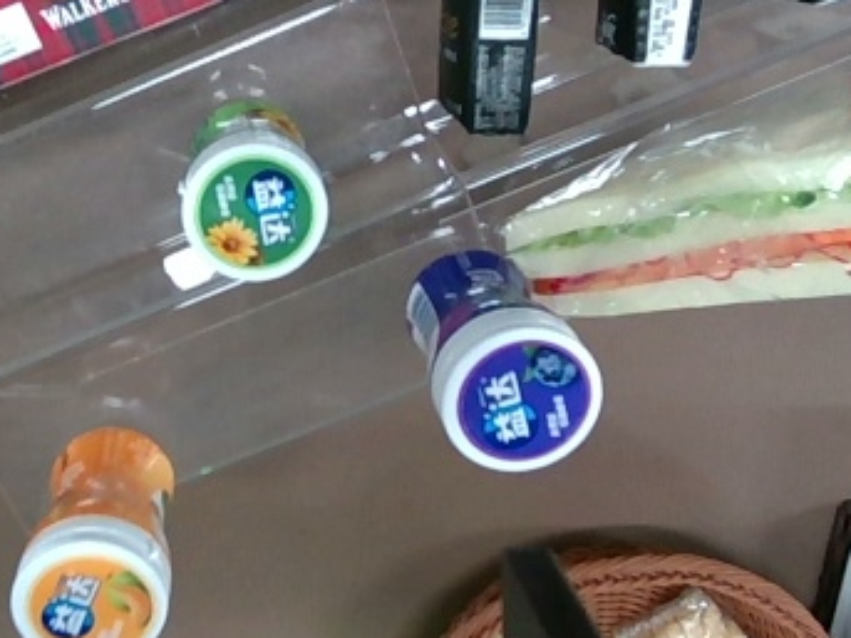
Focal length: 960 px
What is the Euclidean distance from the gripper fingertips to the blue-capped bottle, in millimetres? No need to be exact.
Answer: 176
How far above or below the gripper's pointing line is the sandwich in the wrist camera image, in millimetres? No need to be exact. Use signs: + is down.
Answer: -39
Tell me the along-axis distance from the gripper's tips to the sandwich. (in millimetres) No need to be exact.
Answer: 161
